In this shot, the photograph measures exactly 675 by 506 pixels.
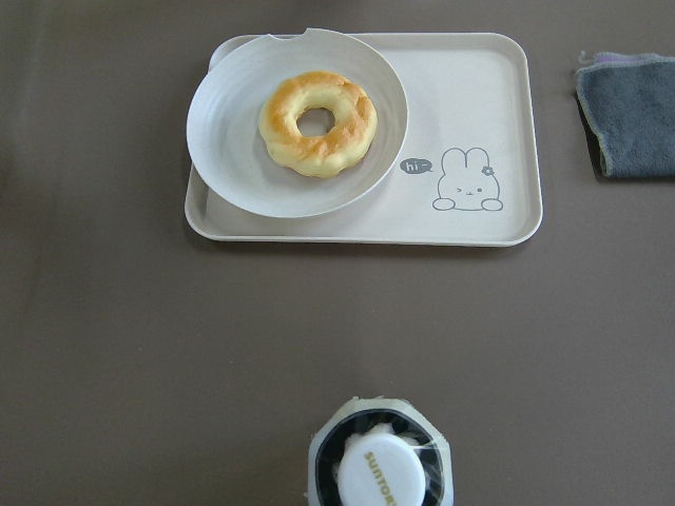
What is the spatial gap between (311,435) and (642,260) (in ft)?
0.99

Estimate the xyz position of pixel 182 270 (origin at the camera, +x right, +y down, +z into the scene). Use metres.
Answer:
(-0.135, 0.016, 0.421)

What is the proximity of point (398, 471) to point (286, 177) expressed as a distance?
0.32m

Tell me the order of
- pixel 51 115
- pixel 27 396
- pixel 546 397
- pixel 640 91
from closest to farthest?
pixel 546 397 < pixel 27 396 < pixel 640 91 < pixel 51 115

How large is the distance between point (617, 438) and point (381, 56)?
370 millimetres

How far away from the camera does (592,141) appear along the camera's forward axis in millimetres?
440

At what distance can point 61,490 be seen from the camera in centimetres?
36.6

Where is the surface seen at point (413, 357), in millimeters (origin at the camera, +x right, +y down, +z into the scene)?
(59, 84, 384)

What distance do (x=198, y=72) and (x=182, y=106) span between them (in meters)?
0.04

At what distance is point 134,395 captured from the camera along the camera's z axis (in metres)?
0.39

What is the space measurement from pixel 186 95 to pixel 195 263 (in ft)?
0.59

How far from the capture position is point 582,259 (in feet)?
1.32

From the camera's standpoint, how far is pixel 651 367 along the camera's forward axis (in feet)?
1.22

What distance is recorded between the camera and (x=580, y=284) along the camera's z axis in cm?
39.6

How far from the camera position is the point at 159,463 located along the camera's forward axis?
36.8 cm

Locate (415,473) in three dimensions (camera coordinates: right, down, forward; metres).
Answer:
(0.027, 0.078, 0.172)

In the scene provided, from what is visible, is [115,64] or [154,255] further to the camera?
[115,64]

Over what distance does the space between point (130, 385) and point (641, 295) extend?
41.6cm

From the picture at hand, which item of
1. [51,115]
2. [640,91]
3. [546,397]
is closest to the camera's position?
[546,397]

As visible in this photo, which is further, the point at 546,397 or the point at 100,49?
the point at 100,49

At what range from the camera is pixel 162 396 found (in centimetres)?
38.5

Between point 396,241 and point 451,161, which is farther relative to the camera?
point 451,161

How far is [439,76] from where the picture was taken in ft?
1.55
